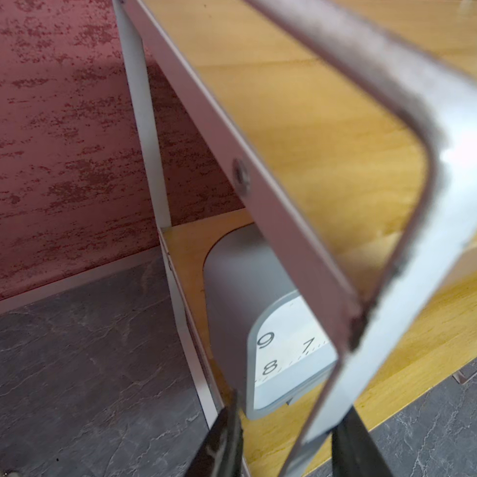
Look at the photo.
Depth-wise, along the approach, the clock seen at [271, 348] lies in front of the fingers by 5.0 centimeters.
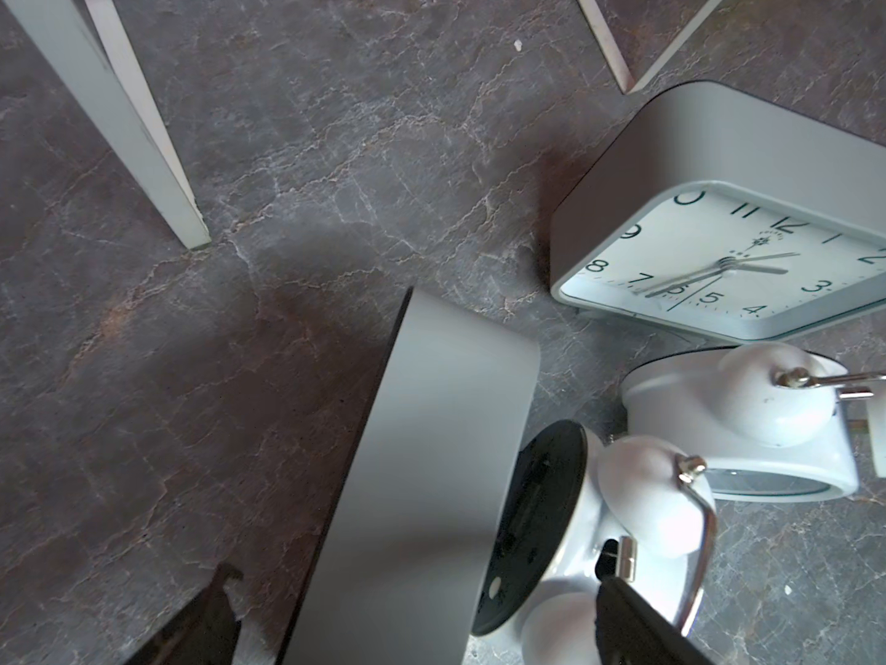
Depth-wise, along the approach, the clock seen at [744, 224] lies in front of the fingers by 11.7 centimeters.
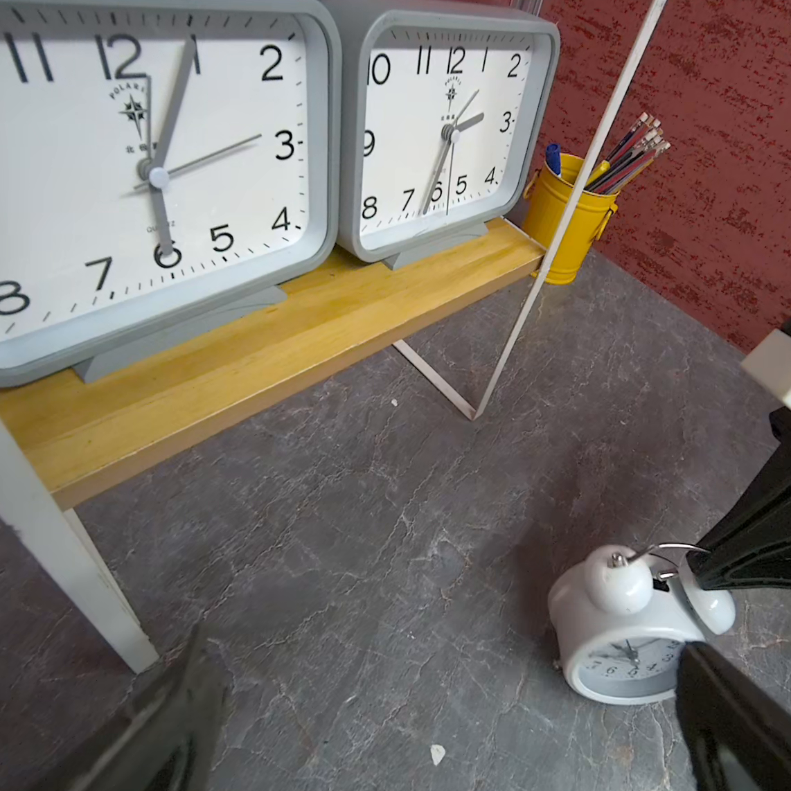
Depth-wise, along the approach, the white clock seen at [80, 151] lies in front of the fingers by 9.1 centimeters.
